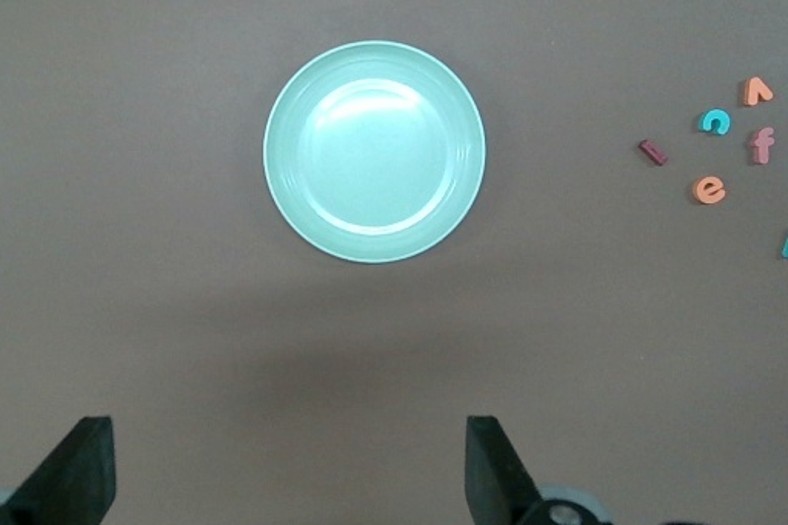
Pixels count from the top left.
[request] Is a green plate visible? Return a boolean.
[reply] True
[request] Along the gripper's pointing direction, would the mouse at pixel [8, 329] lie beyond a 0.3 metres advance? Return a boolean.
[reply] There isn't a mouse in this view.
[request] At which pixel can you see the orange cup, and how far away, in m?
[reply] This photo doesn't show any orange cup.
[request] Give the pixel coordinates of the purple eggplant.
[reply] I don't see the purple eggplant anywhere in the frame.
